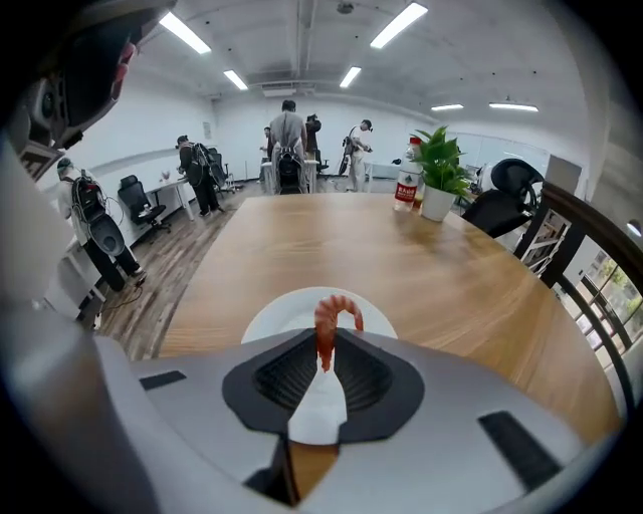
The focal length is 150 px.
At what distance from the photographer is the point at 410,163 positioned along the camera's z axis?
1.327 ft

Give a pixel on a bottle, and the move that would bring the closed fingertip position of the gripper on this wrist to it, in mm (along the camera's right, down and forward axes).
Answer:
[407, 188], offset (283, -279, 344)

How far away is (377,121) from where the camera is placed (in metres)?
4.093

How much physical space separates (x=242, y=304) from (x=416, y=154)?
595 mm

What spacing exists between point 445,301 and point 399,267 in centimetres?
10.3

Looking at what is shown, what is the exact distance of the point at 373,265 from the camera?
281mm

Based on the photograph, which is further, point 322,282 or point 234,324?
point 322,282

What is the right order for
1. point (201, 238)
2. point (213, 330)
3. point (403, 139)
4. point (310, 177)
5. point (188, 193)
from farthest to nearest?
point (403, 139) > point (188, 193) > point (310, 177) > point (201, 238) > point (213, 330)

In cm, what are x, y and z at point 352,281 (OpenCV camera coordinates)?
(4.5, 4.4, 24.9)

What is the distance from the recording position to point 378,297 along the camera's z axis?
220 millimetres

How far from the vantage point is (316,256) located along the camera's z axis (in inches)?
11.96

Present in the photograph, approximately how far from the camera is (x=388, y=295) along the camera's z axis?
0.223m

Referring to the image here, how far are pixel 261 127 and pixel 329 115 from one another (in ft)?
7.351

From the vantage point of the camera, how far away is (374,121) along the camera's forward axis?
4.096 m

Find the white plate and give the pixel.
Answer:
(263,320)

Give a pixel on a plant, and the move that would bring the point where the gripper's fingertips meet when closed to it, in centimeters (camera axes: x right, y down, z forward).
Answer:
[439, 166], offset (35.2, -32.3, 24.9)

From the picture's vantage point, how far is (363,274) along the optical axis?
26.2 cm

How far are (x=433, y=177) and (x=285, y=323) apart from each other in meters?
0.552

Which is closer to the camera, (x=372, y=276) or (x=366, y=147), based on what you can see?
(x=372, y=276)

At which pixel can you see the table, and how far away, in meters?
[422, 262], 0.286 meters

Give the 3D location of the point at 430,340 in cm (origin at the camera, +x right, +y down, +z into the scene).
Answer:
(13.7, 11.2, 15.9)
